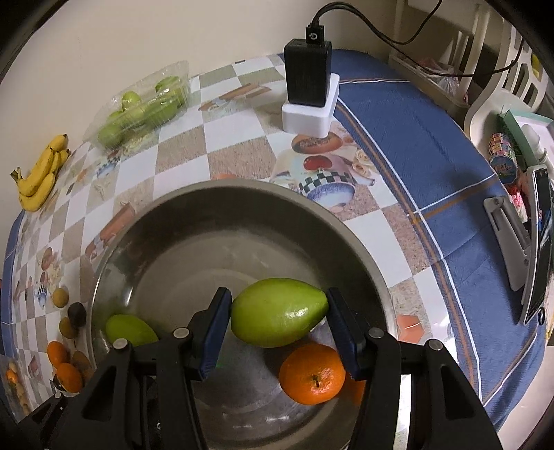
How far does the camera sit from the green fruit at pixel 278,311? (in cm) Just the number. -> 10.2
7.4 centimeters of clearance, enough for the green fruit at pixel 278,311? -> yes
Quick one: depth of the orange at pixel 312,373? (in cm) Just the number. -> 9.7
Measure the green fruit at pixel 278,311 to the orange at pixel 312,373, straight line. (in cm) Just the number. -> 4.1
